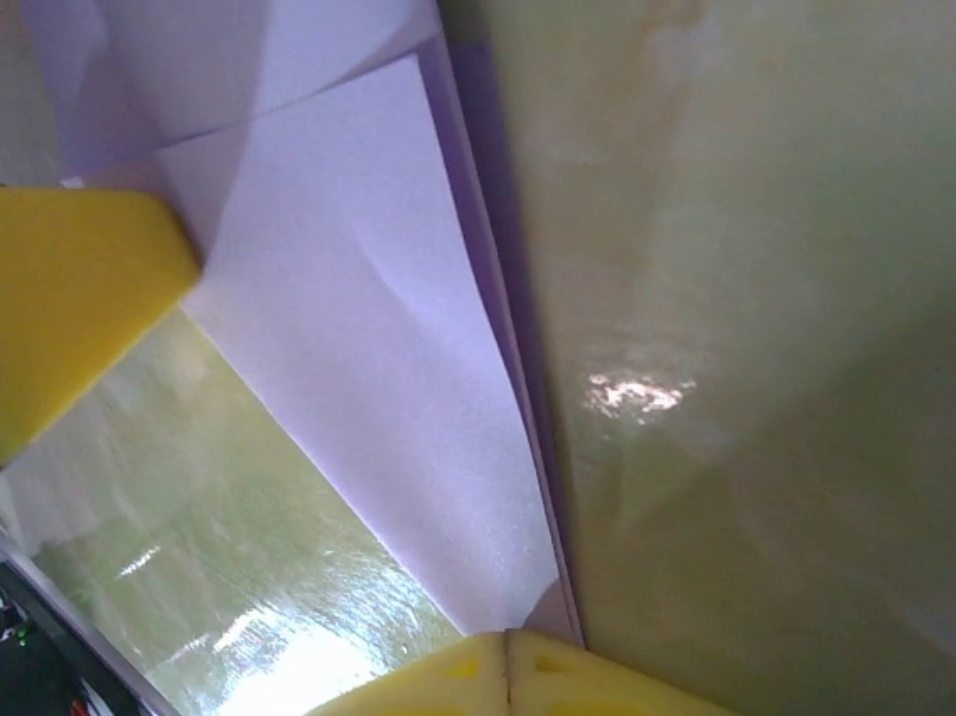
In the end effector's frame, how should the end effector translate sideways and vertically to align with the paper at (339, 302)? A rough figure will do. left by 2 cm / up by 5 cm
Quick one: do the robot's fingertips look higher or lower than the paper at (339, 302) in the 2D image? lower
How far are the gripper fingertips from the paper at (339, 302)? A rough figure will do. about 6 cm
